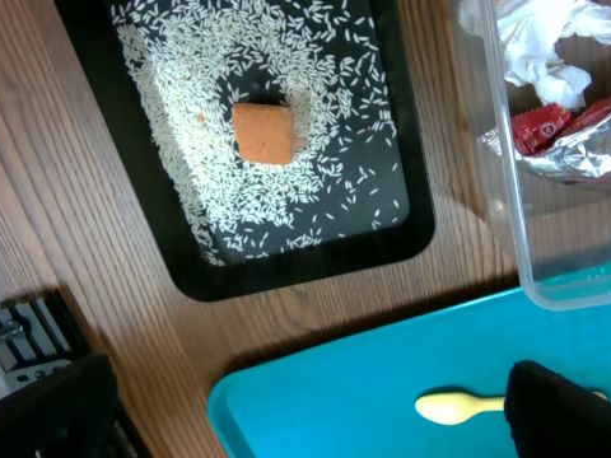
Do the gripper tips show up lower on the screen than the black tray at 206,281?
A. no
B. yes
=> B
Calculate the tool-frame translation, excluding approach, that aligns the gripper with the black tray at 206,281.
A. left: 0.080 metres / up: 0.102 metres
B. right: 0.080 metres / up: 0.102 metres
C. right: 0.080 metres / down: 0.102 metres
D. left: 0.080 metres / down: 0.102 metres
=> D
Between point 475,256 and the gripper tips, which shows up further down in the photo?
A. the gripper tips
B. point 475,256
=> A
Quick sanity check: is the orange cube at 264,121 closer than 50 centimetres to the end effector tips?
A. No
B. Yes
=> B
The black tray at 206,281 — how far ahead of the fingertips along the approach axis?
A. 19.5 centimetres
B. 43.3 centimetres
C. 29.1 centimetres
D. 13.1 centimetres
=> A
